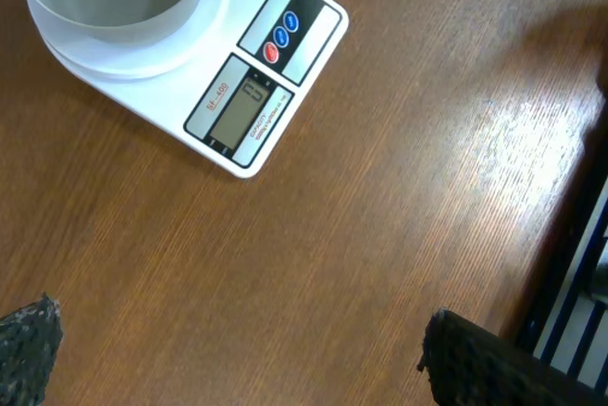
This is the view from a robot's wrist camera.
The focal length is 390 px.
> Estimate how much forward motion is left before the fingertips come level with the blue MODE button at (289, 18).
24.6 cm
> The blue MODE button at (289, 18) is the target. How far do I shift sideways and vertically to align?
right 3.1 cm; up 5.9 cm
> Please report the left/right offset of the scale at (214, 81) from the gripper.
left 2.4 cm
